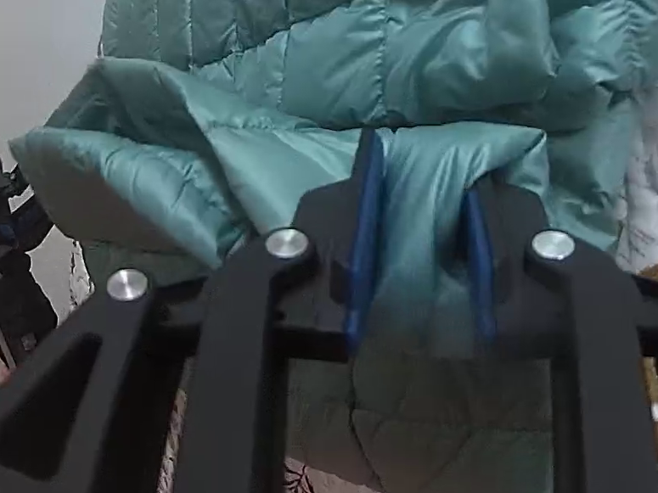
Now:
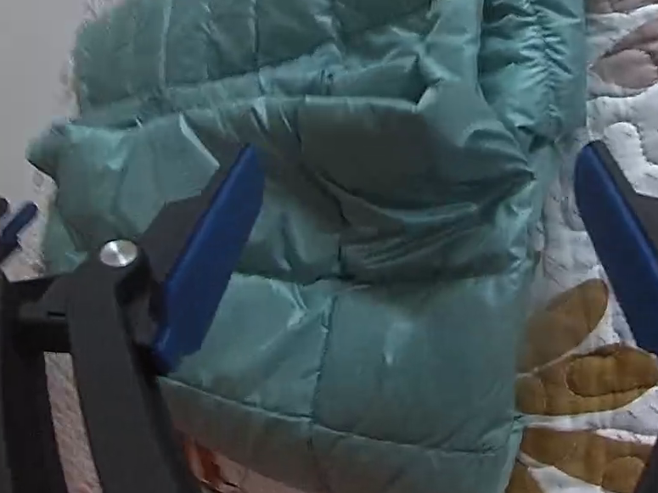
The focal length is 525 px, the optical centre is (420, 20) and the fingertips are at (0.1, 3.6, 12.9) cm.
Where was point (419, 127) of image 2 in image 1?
[483, 85]
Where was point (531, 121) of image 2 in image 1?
[612, 75]
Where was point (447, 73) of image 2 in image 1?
[511, 19]
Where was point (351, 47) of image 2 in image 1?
out of view
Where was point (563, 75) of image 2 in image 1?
[645, 16]
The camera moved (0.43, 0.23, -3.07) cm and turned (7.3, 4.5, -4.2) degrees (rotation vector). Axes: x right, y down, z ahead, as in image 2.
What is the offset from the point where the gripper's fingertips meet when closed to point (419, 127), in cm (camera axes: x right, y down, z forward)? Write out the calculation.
In image 1: (483, 85)
Lens distortion: small
With the camera's turn undone = (483, 85) rotated by (-7.3, -4.5, 4.2) degrees = (435, 157)
Parallax in y = 157 − 127 = 30 px
Pixels from centre = 157 − 20 = 137 px
Depth = (focal length × move down − pixels from centre × move ahead) ÷ parallax = (525 × 0.23 − 137 × (-3.07)) ÷ 30 = (120.75 − (-420.59)) ÷ 30 = 541.34 ÷ 30 = 18.0 cm
Right of the camera = (x − centre x) × depth ÷ focal length = (419 − 420) × 18.0 ÷ 525 = 0.0 cm
Down from the camera = (y − centre y) × depth ÷ focal length = (127 − 20) × 18.0 ÷ 525 = 3.7 cm
From the fingertips = (right, down, depth) − fingertips = (0.0, 3.7, 18.0) − (0.1, 3.6, 12.9) = (-0.1, 0.1, 5.1) cm
Is that point where the fingertips would close? no
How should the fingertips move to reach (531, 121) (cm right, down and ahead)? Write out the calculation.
In image 1: (612, 75)
Lens distortion: too large to triangulate
Depth ≈ 16.9 cm
Right of the camera ≈ 3.7 cm
Down from the camera ≈ 3.4 cm
From the fingertips = (right, down, depth) − fingertips = (3.7, 3.4, 16.9) − (0.1, 3.6, 12.9) = (3.6, -0.2, 4.0) cm
Is that point where the fingertips would close? no
